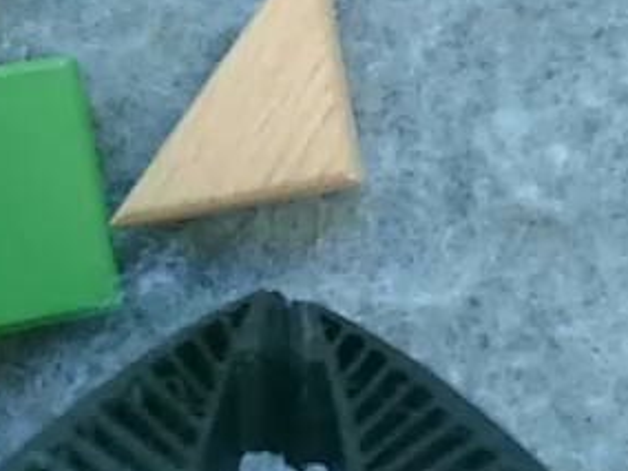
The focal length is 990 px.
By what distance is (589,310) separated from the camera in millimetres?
134

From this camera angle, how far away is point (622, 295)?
13.3cm

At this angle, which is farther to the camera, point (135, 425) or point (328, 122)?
point (328, 122)

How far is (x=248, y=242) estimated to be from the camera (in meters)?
0.141

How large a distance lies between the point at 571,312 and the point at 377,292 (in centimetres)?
2.6

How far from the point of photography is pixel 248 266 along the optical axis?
141 millimetres

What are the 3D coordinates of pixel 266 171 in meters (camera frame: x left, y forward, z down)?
(0.006, 0.133, -0.009)

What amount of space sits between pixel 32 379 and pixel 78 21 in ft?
0.170

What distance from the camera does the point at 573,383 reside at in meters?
0.134

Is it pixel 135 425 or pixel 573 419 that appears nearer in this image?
pixel 135 425

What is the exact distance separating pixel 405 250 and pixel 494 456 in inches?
1.71

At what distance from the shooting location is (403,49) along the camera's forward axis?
0.454ft

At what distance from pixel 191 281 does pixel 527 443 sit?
0.166ft

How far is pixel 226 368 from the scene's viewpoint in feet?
0.356

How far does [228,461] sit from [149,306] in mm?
39

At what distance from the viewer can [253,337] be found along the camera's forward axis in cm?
11.1

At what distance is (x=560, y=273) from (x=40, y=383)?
2.91 inches

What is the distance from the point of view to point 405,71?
138mm

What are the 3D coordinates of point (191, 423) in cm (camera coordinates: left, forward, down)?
(1.2, 10.2, 1.8)

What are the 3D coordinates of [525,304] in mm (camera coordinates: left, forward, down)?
(-28, 135, 9)
